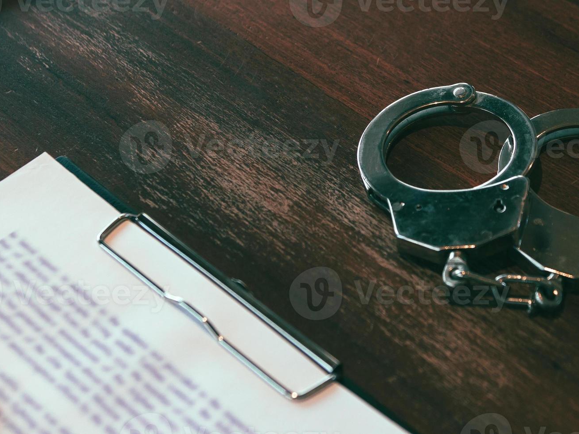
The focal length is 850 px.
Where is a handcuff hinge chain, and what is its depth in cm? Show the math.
Pixel: (503, 286)
Opposite edges: (444, 269), (564, 300)
Span in pixels = √((564 - 444)² + (300 - 269)²) = 124 px
Physical span ≈ 5.7 cm
Distance = focal length · physical span / span in pixels = 850 · 5.7 / 124 = 39.1 cm
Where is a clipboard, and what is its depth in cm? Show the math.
Pixel: (221, 285)
Opposite edges: (55, 159), (396, 420)
Span in pixels = √((396 - 55)² + (420 - 159)²) = 429 px
Physical span ≈ 19.8 cm
Distance = focal length · physical span / span in pixels = 850 · 19.8 / 429 = 39.2 cm
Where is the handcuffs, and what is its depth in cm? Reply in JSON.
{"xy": [517, 201], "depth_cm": 39.6}
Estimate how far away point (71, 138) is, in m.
0.454
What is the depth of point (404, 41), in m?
0.496
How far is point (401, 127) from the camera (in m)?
0.445
